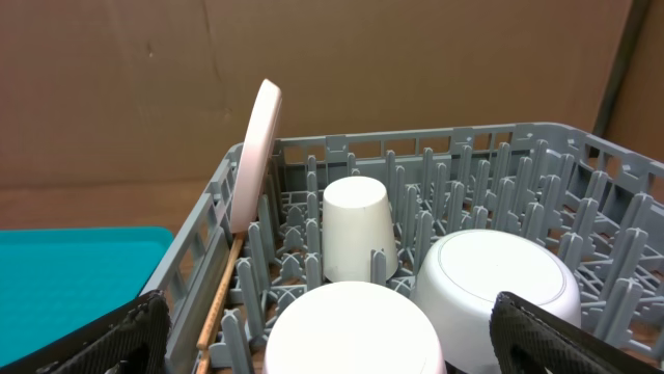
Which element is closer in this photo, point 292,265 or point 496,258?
point 496,258

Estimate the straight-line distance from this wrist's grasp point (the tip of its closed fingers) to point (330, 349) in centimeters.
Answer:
10.1

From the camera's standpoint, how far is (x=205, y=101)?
1.870 ft

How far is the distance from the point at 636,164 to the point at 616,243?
0.090 meters

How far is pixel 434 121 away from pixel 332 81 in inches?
7.54

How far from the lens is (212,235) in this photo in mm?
344

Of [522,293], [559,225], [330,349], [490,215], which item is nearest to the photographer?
[330,349]

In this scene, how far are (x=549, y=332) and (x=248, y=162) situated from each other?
0.920 ft

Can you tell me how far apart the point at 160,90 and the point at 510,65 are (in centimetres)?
58.7

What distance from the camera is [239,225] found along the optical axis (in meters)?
0.345

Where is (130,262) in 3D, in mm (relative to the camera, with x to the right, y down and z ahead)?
(-245, 95, 412)

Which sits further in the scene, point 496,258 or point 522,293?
point 496,258

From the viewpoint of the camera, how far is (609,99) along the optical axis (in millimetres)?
583

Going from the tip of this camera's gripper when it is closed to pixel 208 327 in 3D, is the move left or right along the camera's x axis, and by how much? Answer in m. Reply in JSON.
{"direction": "left", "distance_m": 0.099}

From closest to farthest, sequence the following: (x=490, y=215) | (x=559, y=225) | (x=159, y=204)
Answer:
(x=559, y=225), (x=490, y=215), (x=159, y=204)

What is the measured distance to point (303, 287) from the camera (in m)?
0.326

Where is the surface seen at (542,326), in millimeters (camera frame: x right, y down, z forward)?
(47, 31, 73)

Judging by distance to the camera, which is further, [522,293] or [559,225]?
[559,225]

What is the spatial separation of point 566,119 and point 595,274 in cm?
37.5

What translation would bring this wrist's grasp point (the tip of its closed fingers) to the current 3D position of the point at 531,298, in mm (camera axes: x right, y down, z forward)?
(124, 34, 109)

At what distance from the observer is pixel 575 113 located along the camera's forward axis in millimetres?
589

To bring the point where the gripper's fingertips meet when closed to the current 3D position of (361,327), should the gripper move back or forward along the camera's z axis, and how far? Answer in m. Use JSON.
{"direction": "forward", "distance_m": 0.097}

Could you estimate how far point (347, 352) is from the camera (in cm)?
17.8

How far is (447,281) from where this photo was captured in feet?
0.730

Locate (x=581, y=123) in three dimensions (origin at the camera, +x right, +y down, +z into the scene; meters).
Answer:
(0.453, -0.112, 0.598)

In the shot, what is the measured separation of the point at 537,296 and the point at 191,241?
0.861ft

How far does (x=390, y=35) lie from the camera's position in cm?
53.2
